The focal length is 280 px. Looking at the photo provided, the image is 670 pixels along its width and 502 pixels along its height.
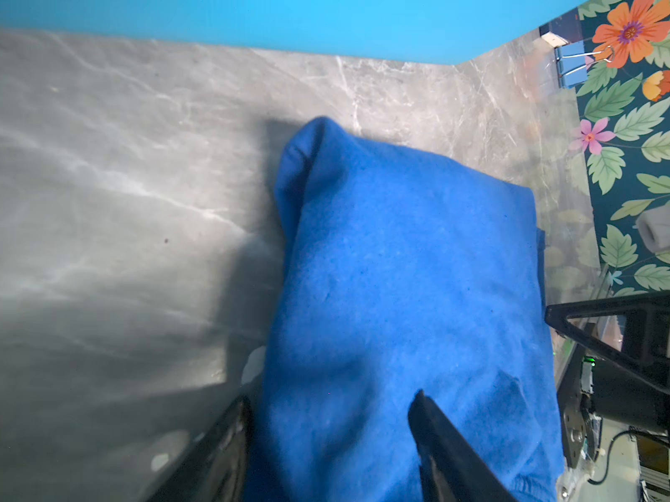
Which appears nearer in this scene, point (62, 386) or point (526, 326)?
point (62, 386)

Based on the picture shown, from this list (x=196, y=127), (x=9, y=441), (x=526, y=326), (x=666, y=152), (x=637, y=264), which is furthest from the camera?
(x=637, y=264)

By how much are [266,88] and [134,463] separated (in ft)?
0.408

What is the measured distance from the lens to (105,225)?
7.9 centimetres

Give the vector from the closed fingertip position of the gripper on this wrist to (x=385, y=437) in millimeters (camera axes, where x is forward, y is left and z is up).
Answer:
(14, -20, -16)

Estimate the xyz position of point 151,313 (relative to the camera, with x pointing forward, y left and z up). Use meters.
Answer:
(0.084, 0.054, -0.017)

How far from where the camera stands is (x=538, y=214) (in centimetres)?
30.8

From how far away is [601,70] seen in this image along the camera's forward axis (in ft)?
1.579

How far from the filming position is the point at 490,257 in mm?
185

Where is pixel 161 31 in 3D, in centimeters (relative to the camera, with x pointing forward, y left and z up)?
(8.7, 5.3, 6.3)

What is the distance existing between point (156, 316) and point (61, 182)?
4.1 cm

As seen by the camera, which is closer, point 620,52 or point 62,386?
point 62,386

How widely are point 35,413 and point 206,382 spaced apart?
1.53 inches

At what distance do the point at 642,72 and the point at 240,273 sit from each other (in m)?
0.689

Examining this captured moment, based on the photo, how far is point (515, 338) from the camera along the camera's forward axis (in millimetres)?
197

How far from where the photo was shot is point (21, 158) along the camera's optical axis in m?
0.070

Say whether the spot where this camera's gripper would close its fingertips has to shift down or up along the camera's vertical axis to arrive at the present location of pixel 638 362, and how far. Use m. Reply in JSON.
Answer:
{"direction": "down", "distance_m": 0.021}

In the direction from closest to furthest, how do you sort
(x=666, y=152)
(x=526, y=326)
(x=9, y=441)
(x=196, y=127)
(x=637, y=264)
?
(x=9, y=441) < (x=196, y=127) < (x=526, y=326) < (x=666, y=152) < (x=637, y=264)

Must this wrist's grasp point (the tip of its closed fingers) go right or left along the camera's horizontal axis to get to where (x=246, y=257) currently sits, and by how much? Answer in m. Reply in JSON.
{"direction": "left", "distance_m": 0.032}

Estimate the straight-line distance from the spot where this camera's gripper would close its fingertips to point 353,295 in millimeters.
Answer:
39

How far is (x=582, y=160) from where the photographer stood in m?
0.470

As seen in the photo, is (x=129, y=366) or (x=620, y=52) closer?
(x=129, y=366)

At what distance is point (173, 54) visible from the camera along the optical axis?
0.305ft

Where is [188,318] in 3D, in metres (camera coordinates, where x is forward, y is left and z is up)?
(0.090, 0.047, -0.020)

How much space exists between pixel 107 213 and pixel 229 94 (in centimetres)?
5.6

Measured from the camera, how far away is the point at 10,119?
0.069 meters

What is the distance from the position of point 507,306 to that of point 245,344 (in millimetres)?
178
